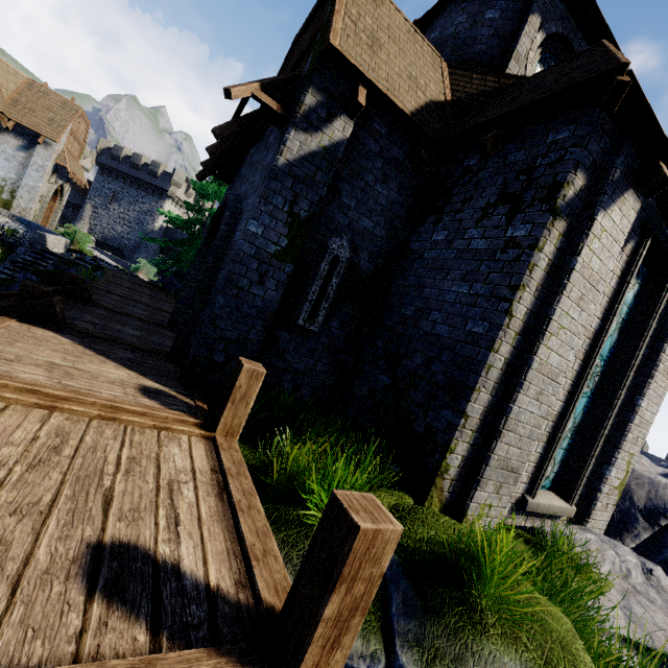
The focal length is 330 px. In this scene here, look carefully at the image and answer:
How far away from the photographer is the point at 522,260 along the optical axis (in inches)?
181

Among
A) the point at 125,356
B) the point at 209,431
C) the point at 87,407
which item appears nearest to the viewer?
the point at 87,407

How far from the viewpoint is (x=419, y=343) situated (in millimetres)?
5680

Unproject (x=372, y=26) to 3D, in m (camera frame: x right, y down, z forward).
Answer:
(0.73, -5.87, 6.38)

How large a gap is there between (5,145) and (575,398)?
3186 centimetres

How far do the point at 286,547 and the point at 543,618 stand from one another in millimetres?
2475

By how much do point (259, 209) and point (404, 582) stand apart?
530 centimetres

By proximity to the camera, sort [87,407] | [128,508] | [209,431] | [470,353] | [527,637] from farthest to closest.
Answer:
[470,353] → [209,431] → [87,407] → [527,637] → [128,508]

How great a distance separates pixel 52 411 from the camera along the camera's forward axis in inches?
142

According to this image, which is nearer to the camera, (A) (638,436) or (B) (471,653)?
(B) (471,653)

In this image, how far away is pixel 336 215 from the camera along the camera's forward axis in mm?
6309

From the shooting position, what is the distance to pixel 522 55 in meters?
8.34

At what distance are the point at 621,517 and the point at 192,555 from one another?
9122 millimetres

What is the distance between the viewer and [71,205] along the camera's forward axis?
4525 centimetres

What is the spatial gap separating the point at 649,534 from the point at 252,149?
13119mm

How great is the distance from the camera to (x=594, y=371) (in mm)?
6211

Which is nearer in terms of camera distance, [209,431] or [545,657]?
[545,657]

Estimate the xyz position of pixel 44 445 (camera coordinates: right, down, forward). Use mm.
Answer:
(-2647, 1016, 3053)

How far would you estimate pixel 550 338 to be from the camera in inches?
185

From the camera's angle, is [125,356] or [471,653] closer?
[471,653]

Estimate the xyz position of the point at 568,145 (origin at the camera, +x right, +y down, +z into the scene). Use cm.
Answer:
(323, -260, 461)

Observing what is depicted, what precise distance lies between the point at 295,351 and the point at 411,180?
4.23m

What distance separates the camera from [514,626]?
2988mm
